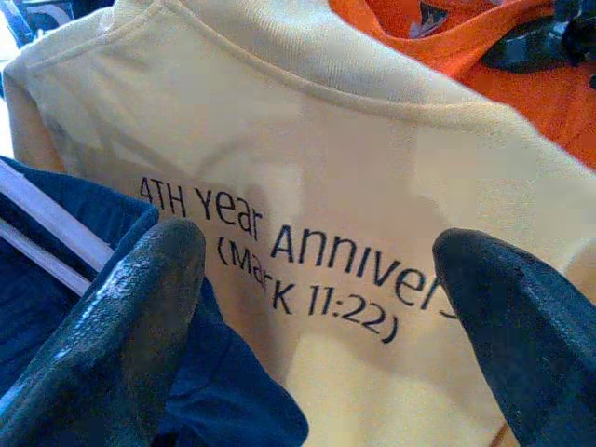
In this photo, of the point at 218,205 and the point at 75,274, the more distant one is the point at 218,205.
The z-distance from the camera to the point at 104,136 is 0.25 m.
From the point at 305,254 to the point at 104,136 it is 0.15 m.
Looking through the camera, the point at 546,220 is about 0.15 m away.
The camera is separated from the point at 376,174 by 0.18 m.
